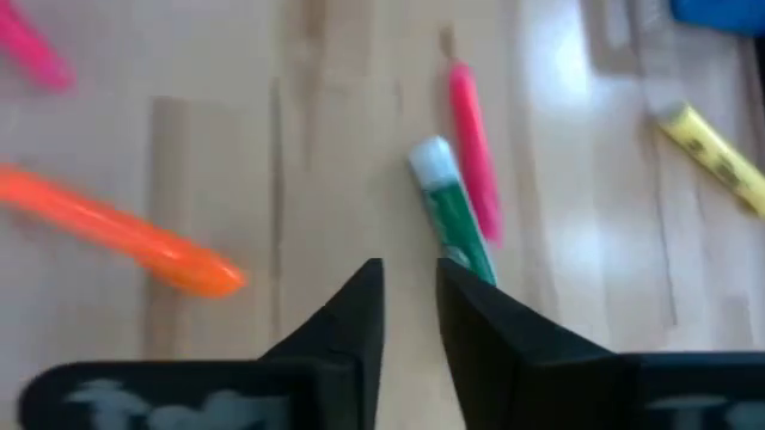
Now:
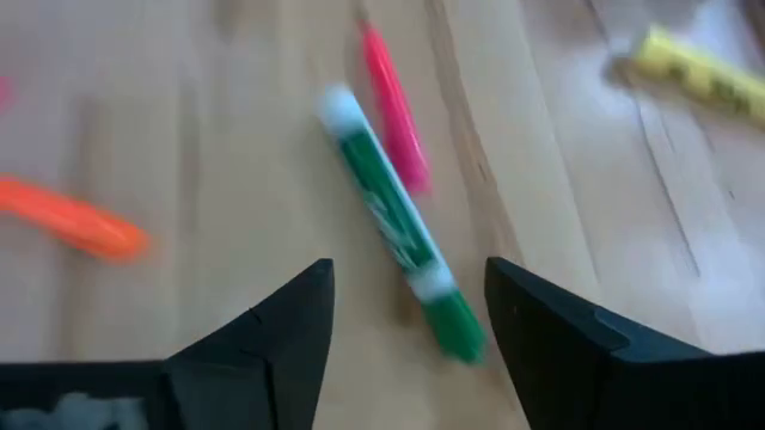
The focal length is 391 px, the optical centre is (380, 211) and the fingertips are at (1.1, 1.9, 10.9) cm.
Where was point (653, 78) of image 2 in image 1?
[672, 140]
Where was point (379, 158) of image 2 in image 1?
[469, 214]
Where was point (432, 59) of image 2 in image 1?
[508, 101]
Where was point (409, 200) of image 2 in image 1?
[489, 259]
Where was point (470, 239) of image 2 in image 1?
[520, 284]
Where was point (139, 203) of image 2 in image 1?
[227, 235]
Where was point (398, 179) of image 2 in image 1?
[482, 237]
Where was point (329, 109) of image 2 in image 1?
[426, 159]
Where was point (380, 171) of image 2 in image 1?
[470, 229]
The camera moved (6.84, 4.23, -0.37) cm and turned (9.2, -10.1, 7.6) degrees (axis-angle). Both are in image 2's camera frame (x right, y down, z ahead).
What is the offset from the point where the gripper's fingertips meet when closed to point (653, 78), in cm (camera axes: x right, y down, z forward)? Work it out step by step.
Same point in image 1: (672, 140)
Lens distortion: small
With the camera's turn undone = (672, 140) rotated by (-9.2, 10.1, -7.6) degrees = (776, 149)
Disparity in x = 776 - 653 = 123 px
Pixels from centre = 776 - 380 = 396 px
Depth = (focal length * move right - pixels from centre * move ahead) / disparity = (391 * 6.84 - 396 * (-0.37)) / 123 = (2674.44 - (-146.52)) / 123 = 2820.96 / 123 = 22.9 cm
Right of the camera: about 16.2 cm
Down from the camera: about -7.9 cm
Offset = (right, down, depth) - fingertips = (16.2, -7.9, 22.9) - (1.1, 1.9, 10.9) = (15.1, -9.8, 12.0) cm
Would the fingertips close on that exact spot? no
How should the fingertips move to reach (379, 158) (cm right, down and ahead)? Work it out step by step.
Same point in image 1: (469, 214)
Lens distortion: small
With the camera's turn undone = (469, 214) rotated by (-9.2, 10.1, -7.6) degrees = (551, 262)
Disparity in x = 551 - 379 = 172 px
Pixels from centre = 551 - 380 = 171 px
Depth = (focal length * move right - pixels from centre * move ahead) / disparity = (391 * 6.84 - 171 * (-0.37)) / 172 = (2674.44 - (-63.27)) / 172 = 2737.71 / 172 = 15.9 cm
Right of the camera = (x - centre x) * depth / focal length = (379 - 380) * 15.9 / 391 = 0.0 cm
Down from the camera = (y - centre y) * depth / focal length = (158 - 211) * 15.9 / 391 = -2.2 cm
Offset = (right, down, depth) - fingertips = (0.0, -2.2, 15.9) - (1.1, 1.9, 10.9) = (-1.1, -4.1, 5.0) cm
Would the fingertips close on that exact spot? no
